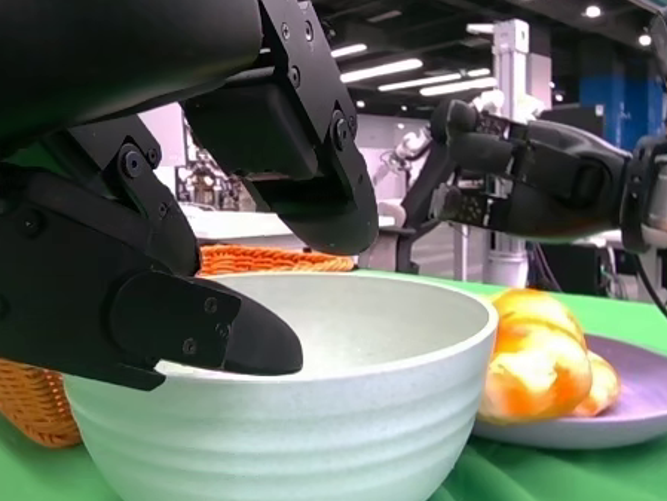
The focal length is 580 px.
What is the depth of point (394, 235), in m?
2.023
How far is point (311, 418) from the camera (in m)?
0.175
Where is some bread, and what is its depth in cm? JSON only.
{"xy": [539, 361], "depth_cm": 29.8}
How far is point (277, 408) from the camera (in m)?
0.173
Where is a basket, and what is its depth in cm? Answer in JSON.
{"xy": [28, 400], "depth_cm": 33.1}
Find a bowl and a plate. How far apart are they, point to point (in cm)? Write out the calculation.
Bowl: pixel (293, 428), depth ≈ 17.6 cm
Plate: pixel (635, 400), depth ≈ 37.0 cm
Gap across the image ≈ 23.3 cm
Depth gap = 37.0 - 17.6 = 19.4 cm
Total distance = sqrt(gap across the image^2 + depth gap^2) = sqrt(23.3^2 + 19.4^2) = 30.3 cm
